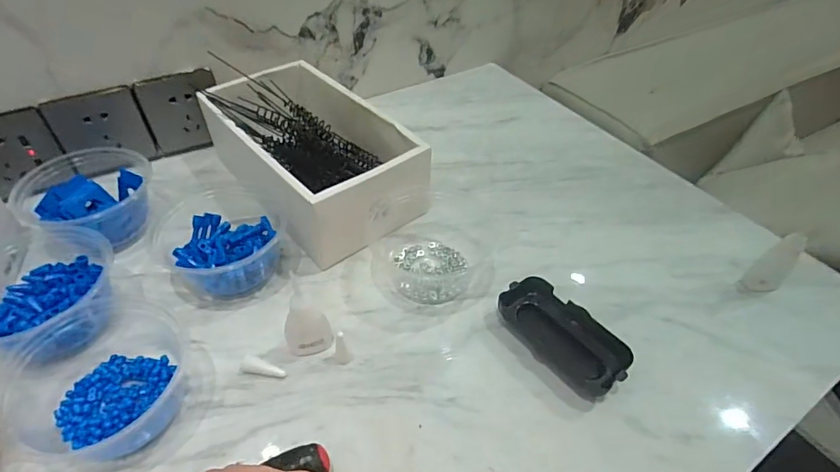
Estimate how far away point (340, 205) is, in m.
0.457
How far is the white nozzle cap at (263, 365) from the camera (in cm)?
36.6
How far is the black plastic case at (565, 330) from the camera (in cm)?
38.7
